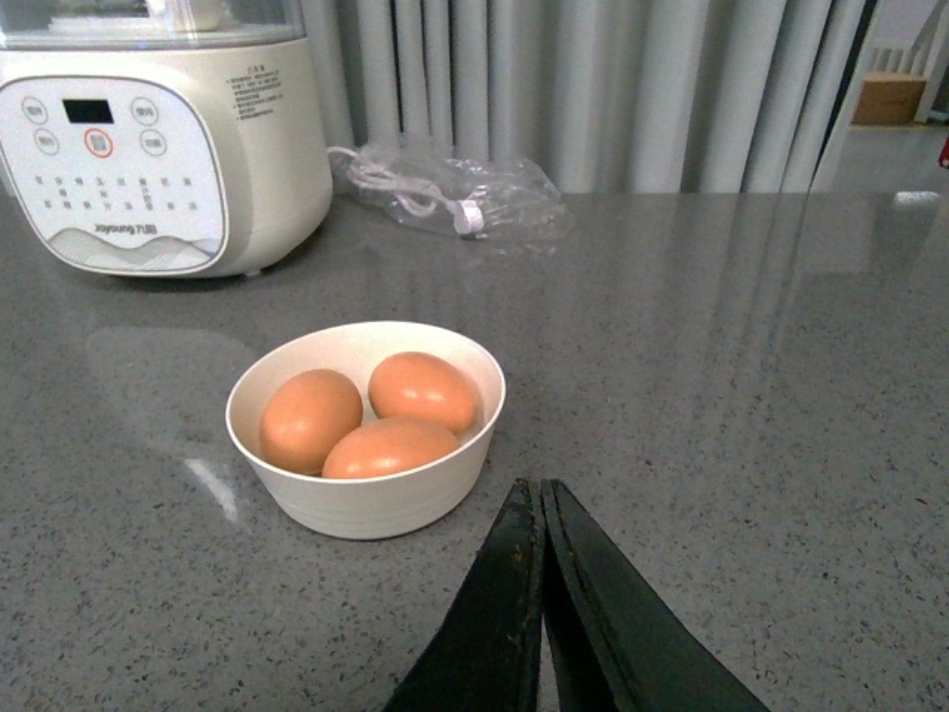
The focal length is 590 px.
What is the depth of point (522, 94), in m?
0.624
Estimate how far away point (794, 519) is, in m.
0.248
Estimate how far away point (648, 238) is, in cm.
54.5
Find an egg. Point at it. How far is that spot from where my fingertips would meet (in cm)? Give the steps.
Where the fingertips would meet: pixel (522, 496), depth ≈ 10.0 cm
Egg: pixel (390, 445), depth ≈ 22.5 cm
Ahead = object depth - fingertip depth = 22.5 - 10.0 = 12.5 cm
Right of the fingertips ≈ -4.0 cm
Down from the fingertips ≈ 0.9 cm
Distance = √(ahead² + right² + down²) = √(12.5² + (-4.0)² + 0.9²) = 13.2 cm
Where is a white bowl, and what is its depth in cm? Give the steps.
Pixel: (390, 505)
Edges: (229, 430), (493, 430)
Apparent span = 493 - 229 = 264 px
Physical span ≈ 10.4 cm
Distance = focal length × physical span / apparent span = 590 × 10.4 / 264 = 23.2 cm
